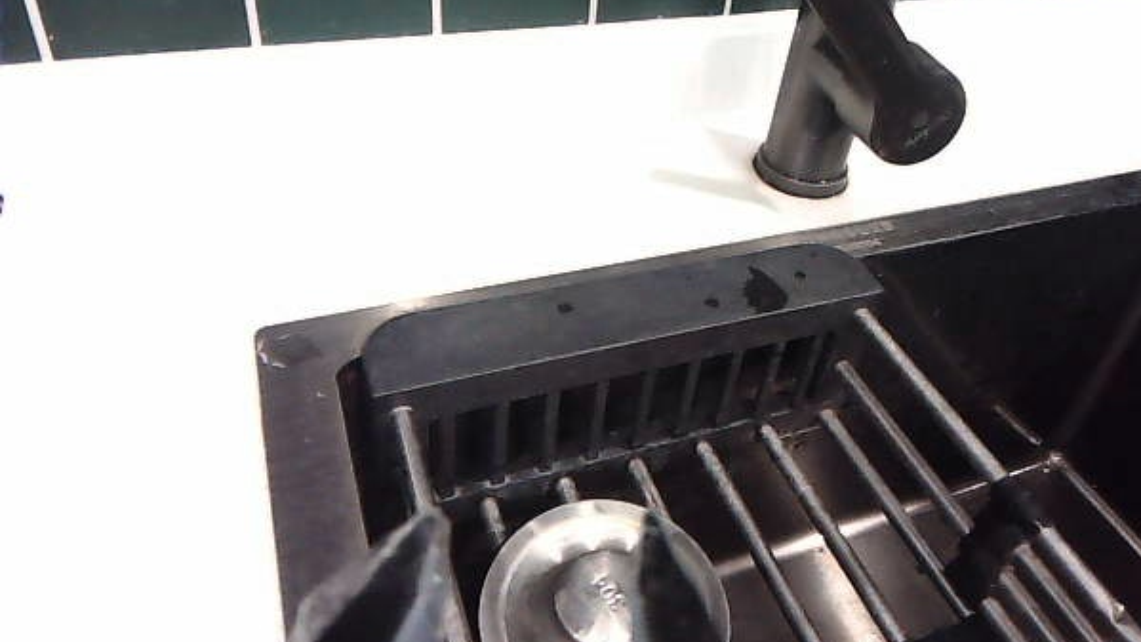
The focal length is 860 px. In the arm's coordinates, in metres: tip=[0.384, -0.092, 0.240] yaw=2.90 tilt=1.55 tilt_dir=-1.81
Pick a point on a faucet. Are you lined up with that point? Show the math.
Faucet: at (858, 65)
Where the gripper would land if it went straight down: below the image
Error right in the image: about 0.101 m
Error up in the image: about 0.270 m
Image right, in the arm's axes = (cos(yaw), sin(yaw)) = (cos(2.90), sin(2.90)) = (-0.971, 0.239)
Image up, in the arm's axes = (-sin(yaw), cos(yaw)) = (-0.239, -0.971)
Move = error right * image right + error up * image up = 0.101 * (-0.971, 0.239) + 0.270 * (-0.239, -0.971) = (-0.163, -0.238) m
Goal = tip + move = (0.384, -0.092) + (-0.163, -0.238) = (0.221, -0.330) m
Distance to move = sqrt((-0.163)^2 + (-0.238)^2) = 0.288 m
Lined up (within 0.02 m)? 0.288 >= 0.02, so no
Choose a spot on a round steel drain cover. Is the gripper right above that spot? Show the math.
Round steel drain cover: at (600, 601)
Where the gripper would land if it went straight down: below the image
Error right in the image: about 0.008 m
Error up in the image: about 0.127 m
Image right, in the arm's axes = (cos(yaw), sin(yaw)) = (cos(2.90), sin(2.90)) = (-0.971, 0.239)
Image up, in the arm's axes = (-sin(yaw), cos(yaw)) = (-0.239, -0.971)
Move = error right * image right + error up * image up = 0.008 * (-0.971, 0.239) + 0.127 * (-0.239, -0.971) = (-0.038, -0.121) m
Goal = tip + move = (0.384, -0.092) + (-0.038, -0.121) = (0.346, -0.213) m
Distance to move = sqrt((-0.038)^2 + (-0.121)^2) = 0.127 m
Lined up (within 0.02 m)? 0.127 >= 0.02, so no
